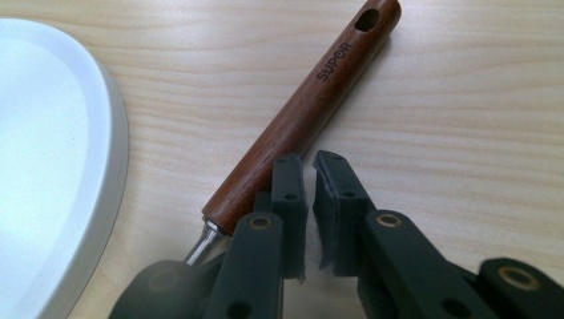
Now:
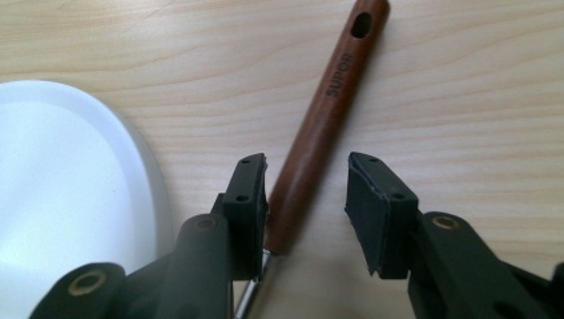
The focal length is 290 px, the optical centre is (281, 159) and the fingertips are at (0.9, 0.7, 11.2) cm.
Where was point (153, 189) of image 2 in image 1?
[113, 143]
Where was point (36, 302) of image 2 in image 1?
out of view
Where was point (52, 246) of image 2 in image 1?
out of view
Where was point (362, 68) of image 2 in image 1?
[360, 61]
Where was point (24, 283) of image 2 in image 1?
out of view
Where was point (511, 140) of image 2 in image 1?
[503, 161]
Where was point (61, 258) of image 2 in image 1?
out of view
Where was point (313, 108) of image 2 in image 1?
[300, 89]
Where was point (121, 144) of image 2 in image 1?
[94, 92]
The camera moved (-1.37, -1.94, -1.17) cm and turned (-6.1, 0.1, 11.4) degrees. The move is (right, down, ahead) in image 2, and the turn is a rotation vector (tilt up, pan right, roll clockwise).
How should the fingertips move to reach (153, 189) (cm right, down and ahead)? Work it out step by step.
Match in image 1: (113, 143)
Lens distortion: small
Without the rotation = (113, 143) rotated by (6.1, -0.1, -11.4) degrees = (108, 146)
Parallax in x = 108 − 153 = -45 px
Pixels from centre = 108 − 281 = -173 px
Depth = (focal length × move right − pixels from centre × move ahead) / parallax = (290 × (-1.37) − (-173) × (-1.17)) / (-45) = (-397.3 − 202.41) / (-45) = -599.71 / (-45) = 13.3 cm
Right of the camera = (x − centre x) × depth / focal length = (153 − 281) × 13.3 / 290 = -5.9 cm
Down from the camera = (y − centre y) × depth / focal length = (189 − 159) × 13.3 / 290 = 1.4 cm
From the fingertips = (right, down, depth) − fingertips = (-5.9, 1.4, 13.3) − (0.9, 0.7, 11.2) = (-6.8, 0.7, 2.1) cm
Between the fingers? no
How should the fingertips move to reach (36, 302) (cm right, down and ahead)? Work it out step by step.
Match in image 1: out of view, so can't triangulate
Depth by eye ≈ 12.6 cm
Right of the camera = (x − centre x) × depth / focal length = (36 − 281) × 12.6 / 290 = -10.6 cm
Down from the camera = (y − centre y) × depth / focal length = (302 − 159) × 12.6 / 290 = 6.2 cm
From the fingertips = (right, down, depth) − fingertips = (-10.6, 6.2, 12.6) − (0.9, 0.7, 11.2) = (-11.5, 5.5, 1.4) cm
Between the fingers? no
